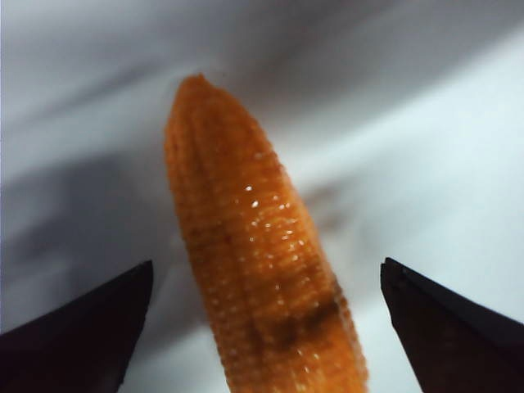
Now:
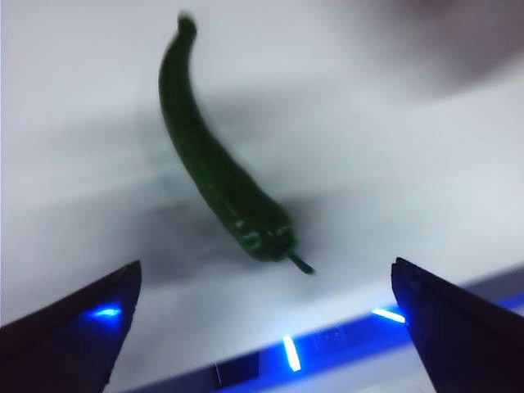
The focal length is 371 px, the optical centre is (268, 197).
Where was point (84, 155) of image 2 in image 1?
out of view
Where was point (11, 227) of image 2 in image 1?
out of view
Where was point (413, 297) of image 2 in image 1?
on the gripper
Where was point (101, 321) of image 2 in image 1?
on the gripper
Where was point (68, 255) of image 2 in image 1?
out of view
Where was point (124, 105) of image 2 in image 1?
out of view
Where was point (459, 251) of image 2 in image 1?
out of view
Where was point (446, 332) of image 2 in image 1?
on the gripper
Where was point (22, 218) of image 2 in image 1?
out of view
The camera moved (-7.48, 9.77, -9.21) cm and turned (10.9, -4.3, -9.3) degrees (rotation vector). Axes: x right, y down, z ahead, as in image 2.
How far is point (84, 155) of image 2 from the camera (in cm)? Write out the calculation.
Match in image 1: out of view, so can't triangulate
Depth ≈ 20.8 cm
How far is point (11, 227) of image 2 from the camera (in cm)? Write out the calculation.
Match in image 1: out of view, so can't triangulate
Depth ≈ 20.1 cm
